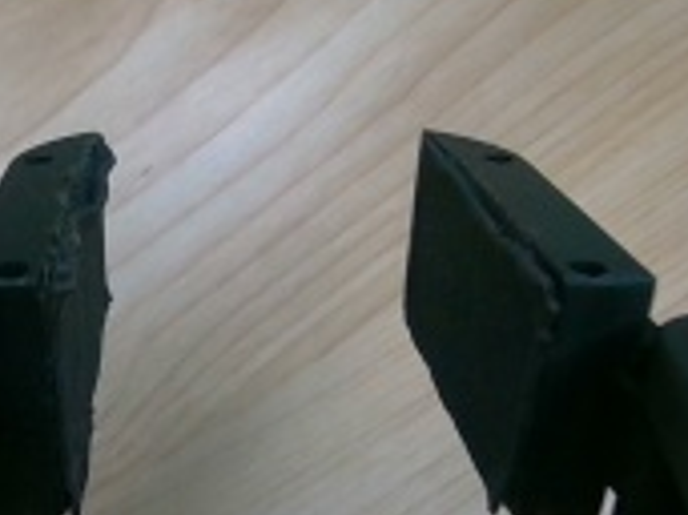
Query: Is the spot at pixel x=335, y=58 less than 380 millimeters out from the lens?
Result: Yes.
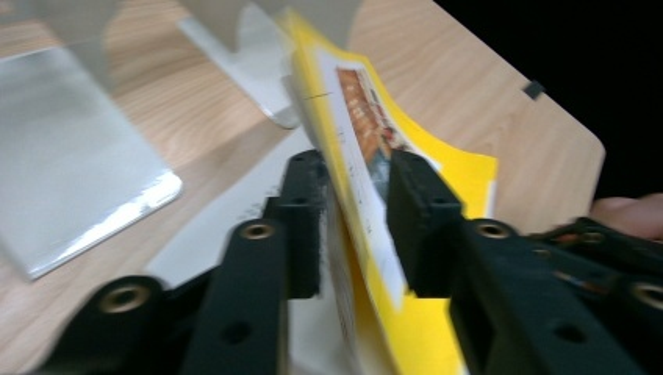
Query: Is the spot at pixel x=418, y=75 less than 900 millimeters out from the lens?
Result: Yes.
